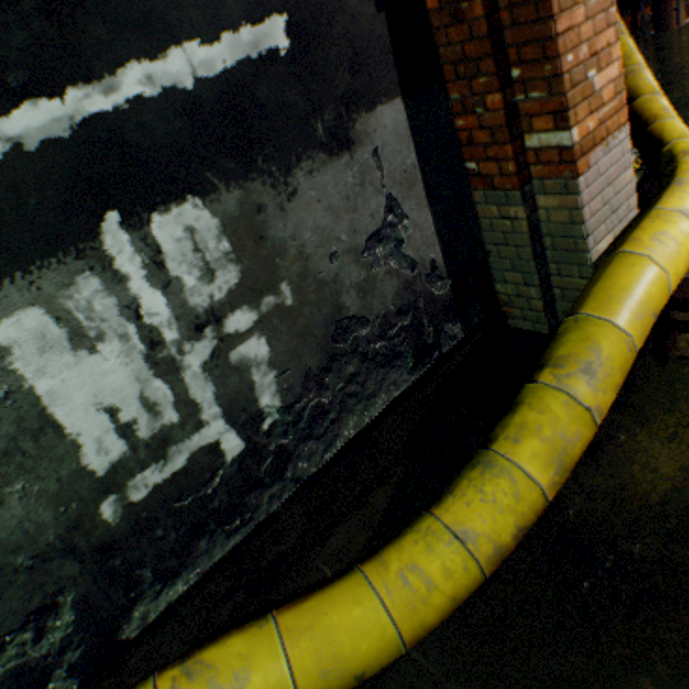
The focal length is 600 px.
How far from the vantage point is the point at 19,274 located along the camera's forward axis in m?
2.21

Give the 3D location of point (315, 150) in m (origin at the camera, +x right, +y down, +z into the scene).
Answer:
(-0.13, -0.95, 2.90)

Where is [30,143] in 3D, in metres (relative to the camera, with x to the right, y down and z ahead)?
(-1.07, -0.70, 2.12)

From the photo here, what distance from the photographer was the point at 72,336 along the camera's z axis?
2370mm

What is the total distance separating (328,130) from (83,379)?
1.60 metres

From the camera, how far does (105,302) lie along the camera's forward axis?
2.42 m

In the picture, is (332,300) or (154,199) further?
(332,300)

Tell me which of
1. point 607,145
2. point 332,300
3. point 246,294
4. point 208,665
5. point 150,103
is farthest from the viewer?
point 607,145

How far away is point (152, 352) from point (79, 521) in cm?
73

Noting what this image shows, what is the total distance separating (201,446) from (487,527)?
1372 mm

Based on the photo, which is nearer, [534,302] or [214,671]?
[214,671]

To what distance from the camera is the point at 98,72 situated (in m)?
2.19

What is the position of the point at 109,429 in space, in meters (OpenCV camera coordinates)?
(-0.95, 0.34, 2.55)

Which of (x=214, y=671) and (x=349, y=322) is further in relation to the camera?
(x=349, y=322)

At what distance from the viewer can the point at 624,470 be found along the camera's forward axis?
330 cm

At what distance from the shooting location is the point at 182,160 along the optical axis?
2484 mm

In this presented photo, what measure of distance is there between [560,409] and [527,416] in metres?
0.17

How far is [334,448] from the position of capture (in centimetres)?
339

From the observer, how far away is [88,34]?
2135mm

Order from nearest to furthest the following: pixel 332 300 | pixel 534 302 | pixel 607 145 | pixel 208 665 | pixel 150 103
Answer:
pixel 150 103
pixel 208 665
pixel 332 300
pixel 607 145
pixel 534 302

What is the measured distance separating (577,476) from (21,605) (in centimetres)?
273

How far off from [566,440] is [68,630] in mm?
2350

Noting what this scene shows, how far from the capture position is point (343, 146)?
3.00 m
